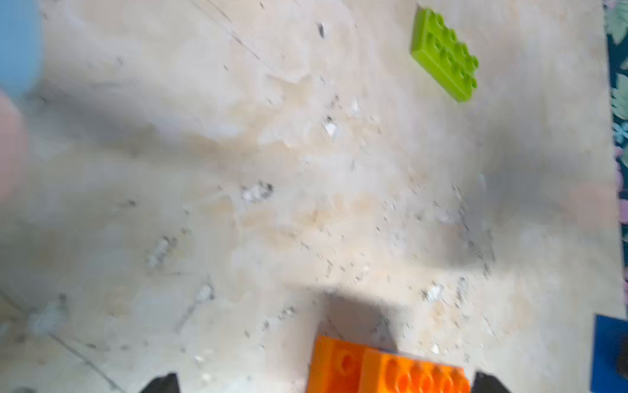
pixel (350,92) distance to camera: 20.6 cm.
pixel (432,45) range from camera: 24.0 cm.
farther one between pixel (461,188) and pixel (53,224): Pixel (461,188).
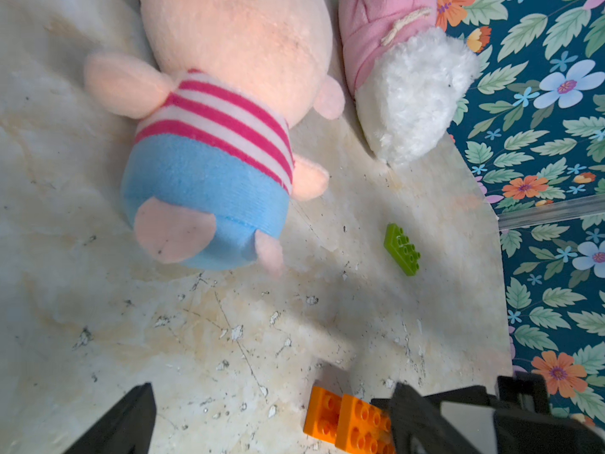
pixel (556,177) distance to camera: 72.3 cm.
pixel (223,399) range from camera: 16.6 cm.
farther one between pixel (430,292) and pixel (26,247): Pixel (430,292).
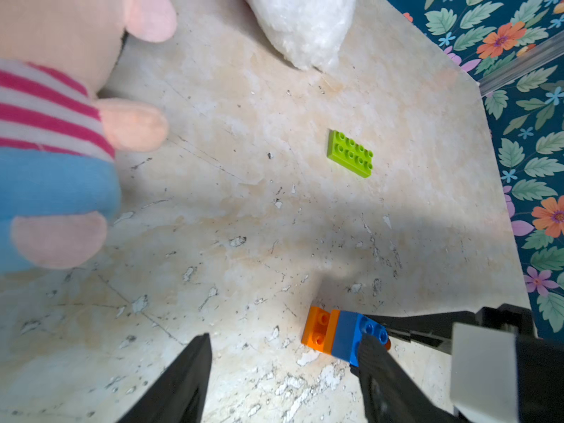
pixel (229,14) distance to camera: 24.4 cm.
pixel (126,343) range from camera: 14.9 cm.
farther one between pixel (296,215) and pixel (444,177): Pixel (444,177).
